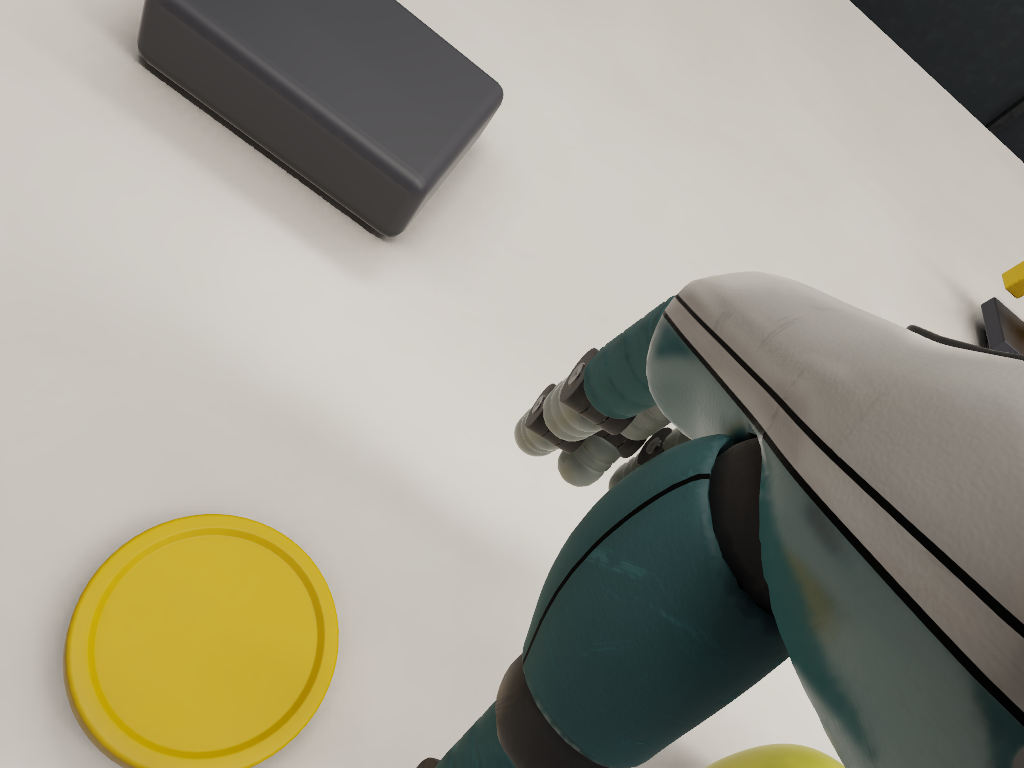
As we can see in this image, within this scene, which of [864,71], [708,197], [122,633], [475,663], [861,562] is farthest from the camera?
[864,71]

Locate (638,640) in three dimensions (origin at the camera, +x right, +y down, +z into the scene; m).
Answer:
(0.015, 0.031, 0.090)

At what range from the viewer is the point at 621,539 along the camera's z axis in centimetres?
9.2

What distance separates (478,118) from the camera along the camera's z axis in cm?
37.6

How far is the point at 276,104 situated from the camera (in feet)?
1.043

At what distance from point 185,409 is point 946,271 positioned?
748mm

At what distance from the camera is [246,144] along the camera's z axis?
0.337m

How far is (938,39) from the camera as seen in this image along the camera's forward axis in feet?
12.417

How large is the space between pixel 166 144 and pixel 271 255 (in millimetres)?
64

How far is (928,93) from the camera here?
3.633 ft

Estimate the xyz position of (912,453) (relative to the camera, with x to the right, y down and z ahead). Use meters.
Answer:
(0.036, 0.006, 0.066)

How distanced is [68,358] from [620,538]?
0.737ft

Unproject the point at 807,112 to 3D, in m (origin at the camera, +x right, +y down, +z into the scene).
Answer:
(0.306, -0.281, 0.772)

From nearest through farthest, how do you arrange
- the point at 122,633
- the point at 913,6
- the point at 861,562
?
the point at 861,562 → the point at 122,633 → the point at 913,6

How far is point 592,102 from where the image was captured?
53.3 centimetres

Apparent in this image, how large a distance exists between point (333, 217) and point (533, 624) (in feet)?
0.901

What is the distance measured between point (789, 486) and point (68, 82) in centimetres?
33.6

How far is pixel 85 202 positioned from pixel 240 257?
57 millimetres

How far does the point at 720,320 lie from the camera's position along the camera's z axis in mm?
113

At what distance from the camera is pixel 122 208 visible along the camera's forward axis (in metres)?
0.287

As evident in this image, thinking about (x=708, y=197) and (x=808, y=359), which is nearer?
(x=808, y=359)

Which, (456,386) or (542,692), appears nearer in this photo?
(542,692)

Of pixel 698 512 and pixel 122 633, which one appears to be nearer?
pixel 698 512
